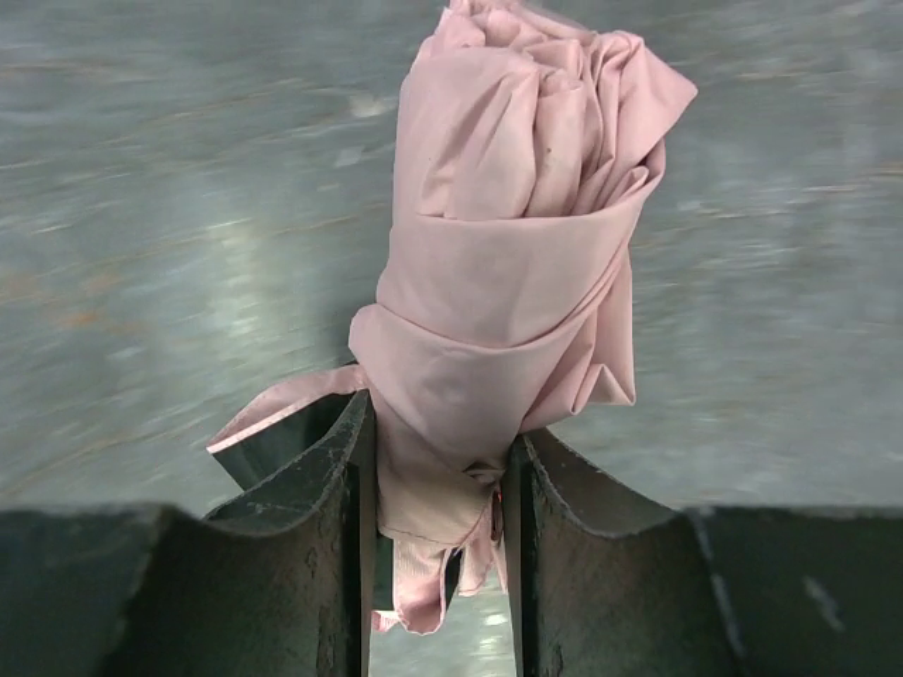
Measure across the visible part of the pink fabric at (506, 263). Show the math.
True size ≈ 12.0 cm
Endpoints: (380, 503), (627, 34)
Size in pixels = sqrt((627 - 380)^2 + (503 - 34)^2) = 530 px
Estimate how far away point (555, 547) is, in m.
0.07
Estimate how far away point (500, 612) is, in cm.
25.4
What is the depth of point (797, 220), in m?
0.22
